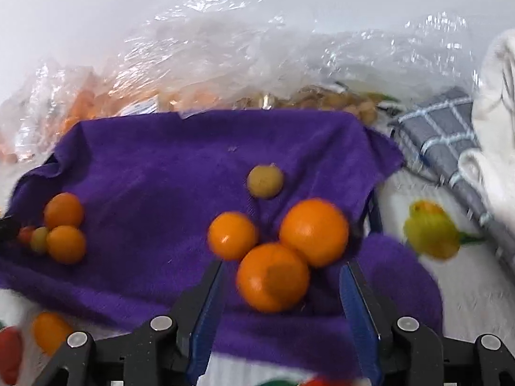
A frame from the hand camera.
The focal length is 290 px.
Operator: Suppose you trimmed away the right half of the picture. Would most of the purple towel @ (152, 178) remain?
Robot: Yes
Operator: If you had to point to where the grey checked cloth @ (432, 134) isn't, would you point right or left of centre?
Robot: Left
